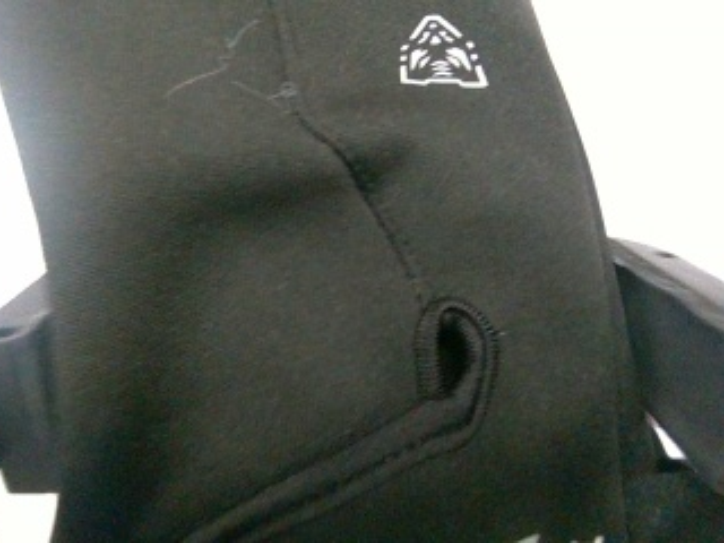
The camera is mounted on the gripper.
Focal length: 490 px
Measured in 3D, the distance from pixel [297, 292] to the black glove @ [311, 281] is 0.2 centimeters.
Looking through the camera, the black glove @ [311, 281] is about 6.4 centimeters away.
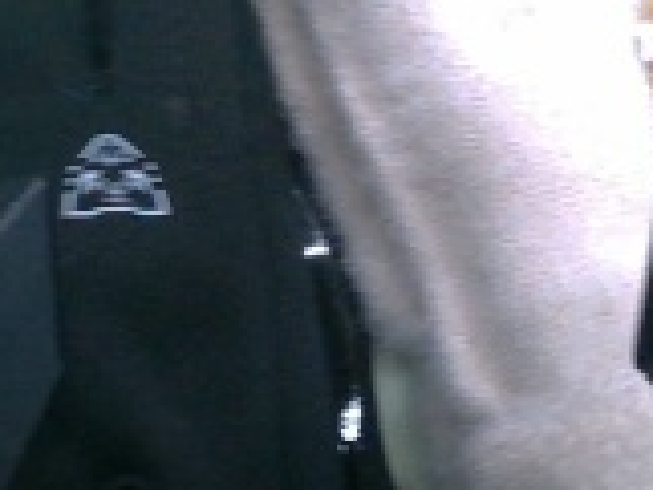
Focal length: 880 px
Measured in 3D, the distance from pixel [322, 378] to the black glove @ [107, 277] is 3.5 centimeters.
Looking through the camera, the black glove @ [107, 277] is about 12.2 centimeters away.
